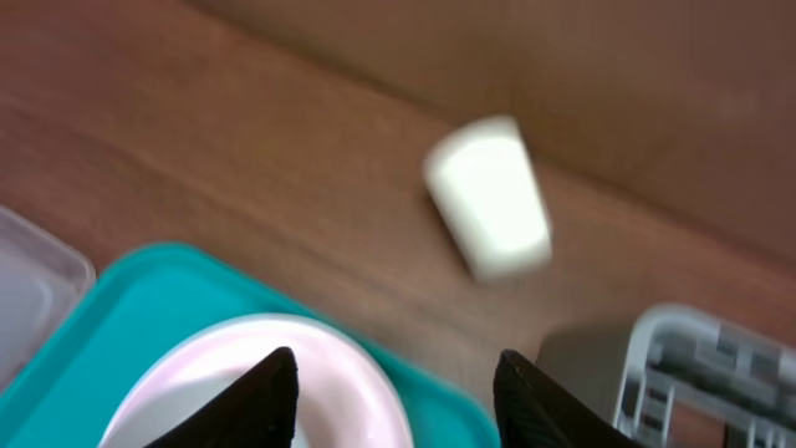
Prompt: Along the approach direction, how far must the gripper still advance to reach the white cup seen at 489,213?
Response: ~18.3cm.

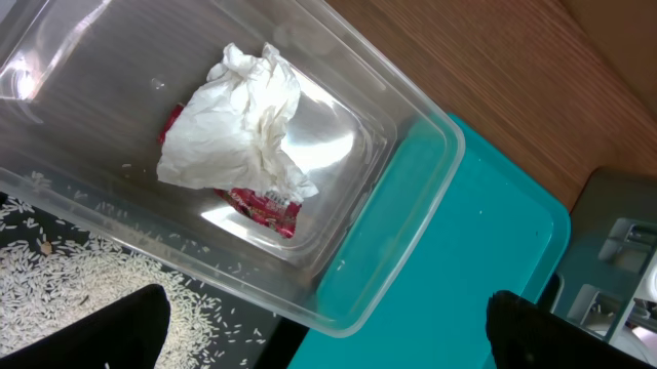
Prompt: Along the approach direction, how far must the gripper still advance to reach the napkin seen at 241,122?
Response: ~18.4cm.

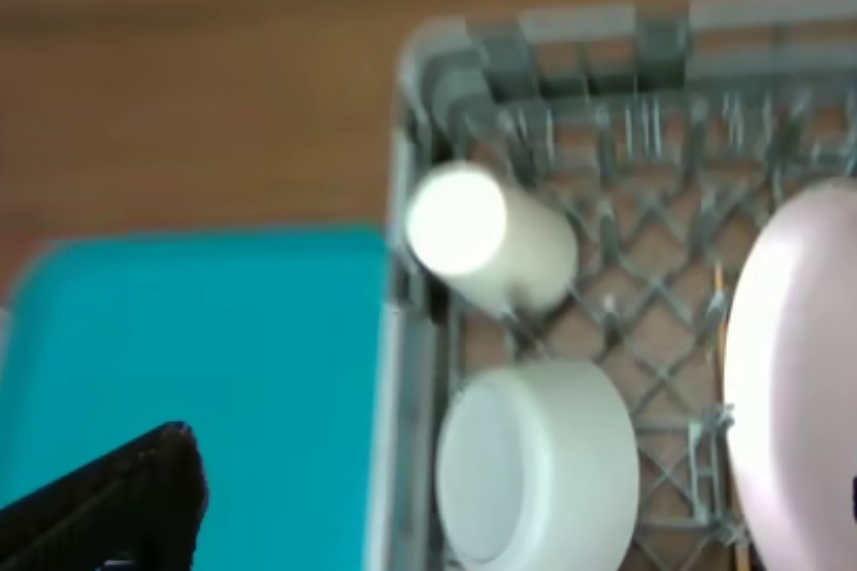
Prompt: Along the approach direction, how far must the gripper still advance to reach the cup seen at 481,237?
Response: ~22.9cm.

